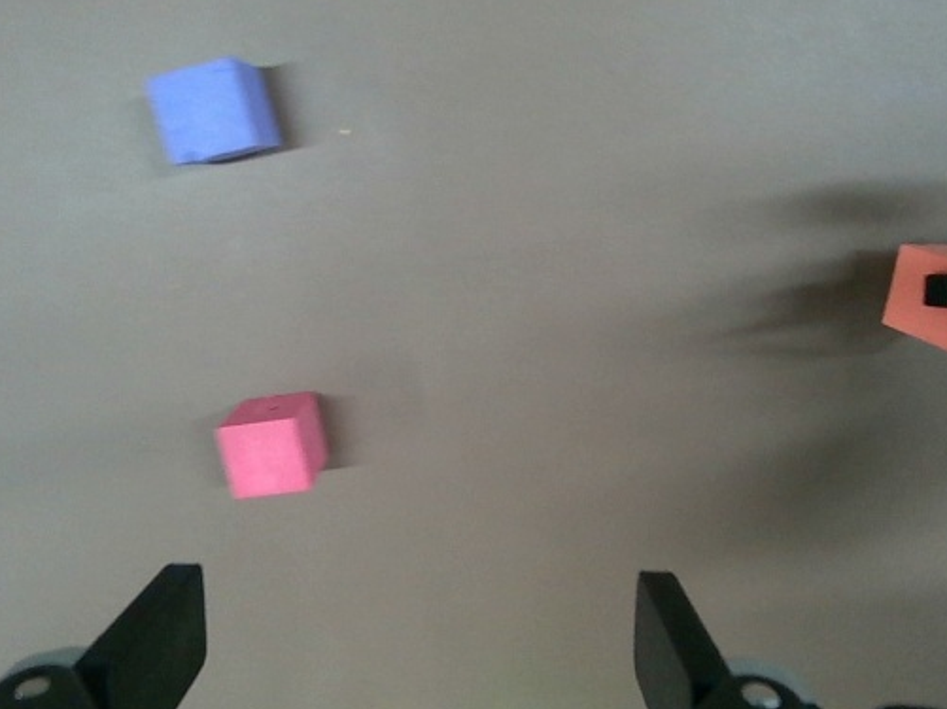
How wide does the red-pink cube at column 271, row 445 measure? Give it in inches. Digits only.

3.4

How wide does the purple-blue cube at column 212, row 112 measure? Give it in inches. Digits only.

3.3

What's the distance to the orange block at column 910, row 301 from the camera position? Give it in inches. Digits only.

19.6

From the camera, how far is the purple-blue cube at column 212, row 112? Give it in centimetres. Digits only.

48.5

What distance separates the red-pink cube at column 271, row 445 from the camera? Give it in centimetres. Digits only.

54.4

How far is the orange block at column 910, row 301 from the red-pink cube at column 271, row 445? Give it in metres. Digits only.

0.464

